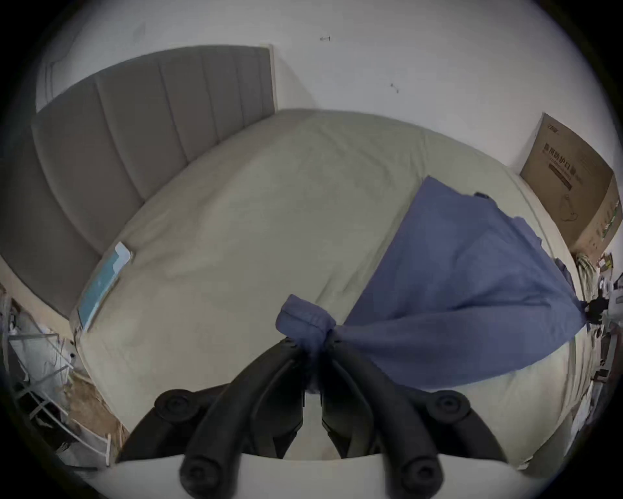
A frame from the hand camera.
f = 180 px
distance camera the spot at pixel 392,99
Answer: 62.5 centimeters
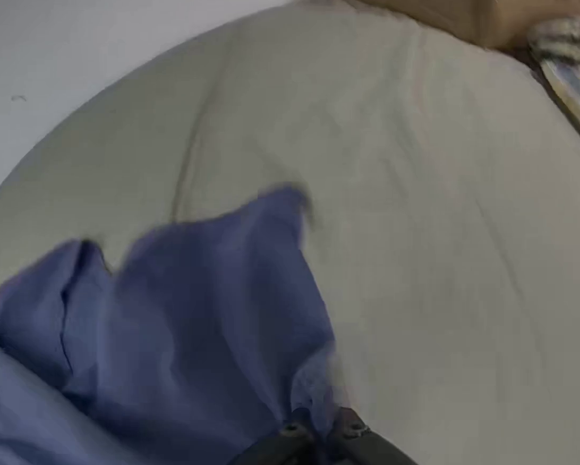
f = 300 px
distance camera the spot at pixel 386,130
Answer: 22.2 centimeters
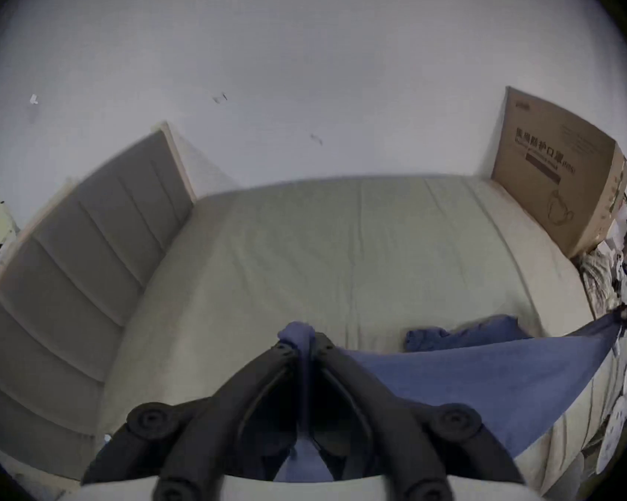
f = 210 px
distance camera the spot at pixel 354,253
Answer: 52.3 centimeters
